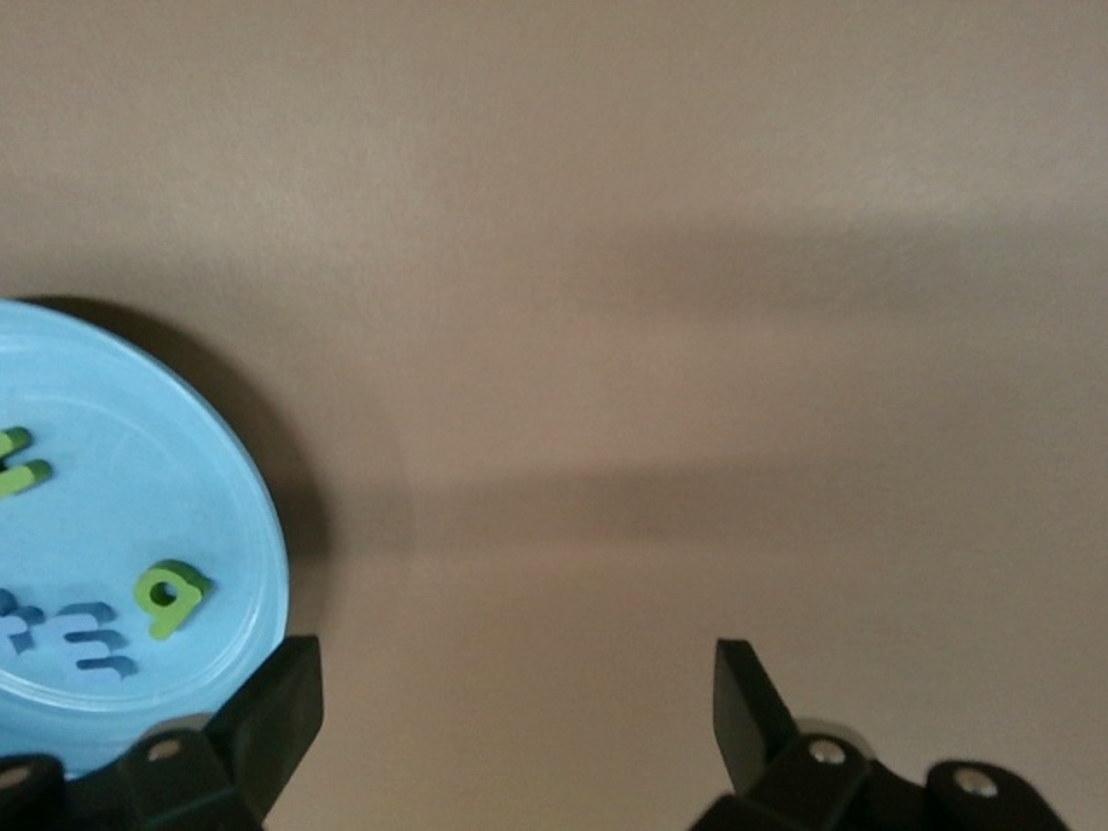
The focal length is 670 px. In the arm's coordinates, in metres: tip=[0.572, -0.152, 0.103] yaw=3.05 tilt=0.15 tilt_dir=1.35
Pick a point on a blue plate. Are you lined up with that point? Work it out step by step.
Blue plate: pixel (156, 483)
Where the gripper would land: (538, 515)
Error right in the image: about -0.151 m
Error up in the image: about 0.017 m
Image right, in the arm's axes = (cos(yaw), sin(yaw)) = (cos(3.05), sin(3.05)) = (-0.996, 0.091)
Image up, in the arm's axes = (-sin(yaw), cos(yaw)) = (-0.091, -0.996)
Move = error right * image right + error up * image up = -0.151 * (-0.996, 0.091) + 0.017 * (-0.091, -0.996) = (0.149, -0.031) m
New position = tip + move = (0.572, -0.152) + (0.149, -0.031) = (0.721, -0.183) m
Length of the move = sqrt(0.149^2 + (-0.031)^2) = 0.152 m
Lined up (within 0.02 m)? 0.152 >= 0.02, so no
